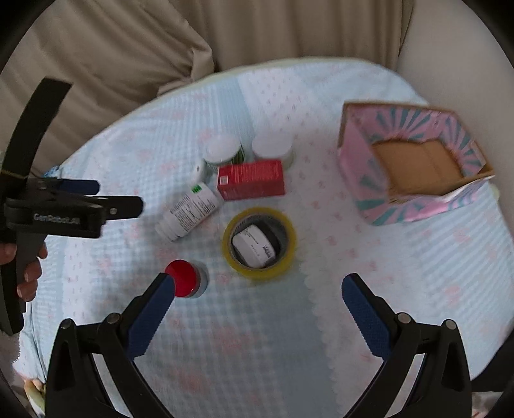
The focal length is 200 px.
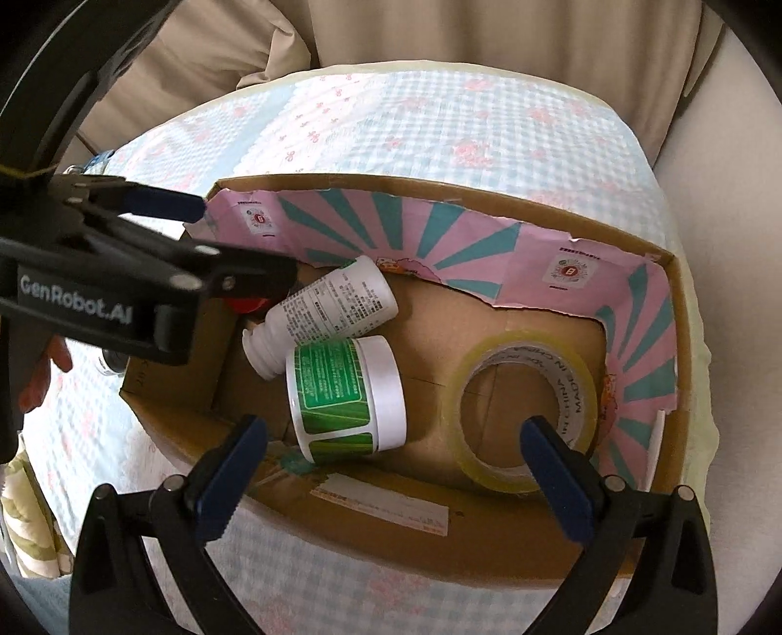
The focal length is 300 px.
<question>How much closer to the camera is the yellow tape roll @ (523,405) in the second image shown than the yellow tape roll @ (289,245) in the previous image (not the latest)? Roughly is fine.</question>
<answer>6 centimetres</answer>
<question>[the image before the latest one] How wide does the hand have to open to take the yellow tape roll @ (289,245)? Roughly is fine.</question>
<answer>9 centimetres</answer>
